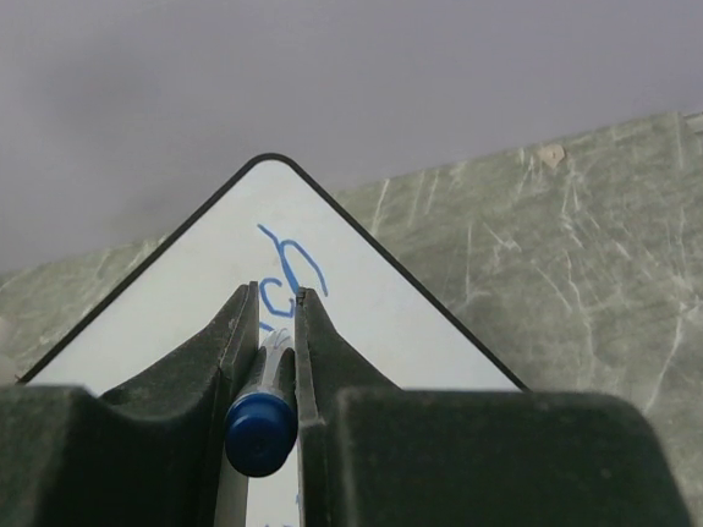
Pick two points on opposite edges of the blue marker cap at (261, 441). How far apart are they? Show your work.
Physical size ≈ 1.2 cm
Edge pixels: (261, 393), (261, 476)
Size in pixels = 476 - 393 = 83 px
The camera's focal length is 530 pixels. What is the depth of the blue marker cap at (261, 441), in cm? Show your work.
Depth = focal length × physical size / size in pixels = 530 × 1.2 / 83 = 7.7 cm
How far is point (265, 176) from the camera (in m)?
0.397
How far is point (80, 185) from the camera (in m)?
0.722
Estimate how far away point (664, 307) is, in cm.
44.5
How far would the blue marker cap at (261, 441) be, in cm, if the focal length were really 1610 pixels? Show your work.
Depth = focal length × physical size / size in pixels = 1610 × 1.2 / 83 = 23.3 cm
